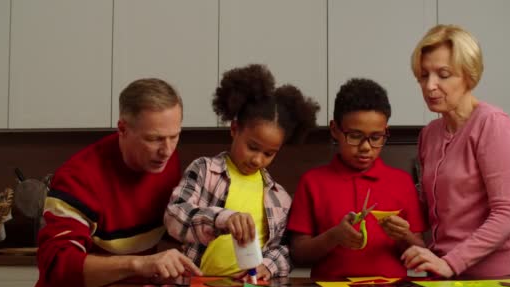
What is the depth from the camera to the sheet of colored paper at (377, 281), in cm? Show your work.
Edge pixels: (347, 279), (401, 278)
Actual span across the line of sight: about 11.2 cm
Span in the image = sqrt((401 - 347)^2 + (279 - 278)^2) = 54 px
Focal length: about 630 px
Distance from the camera = focal length * actual span / span in the image = 630 * 11.2 / 54 = 130.7 cm
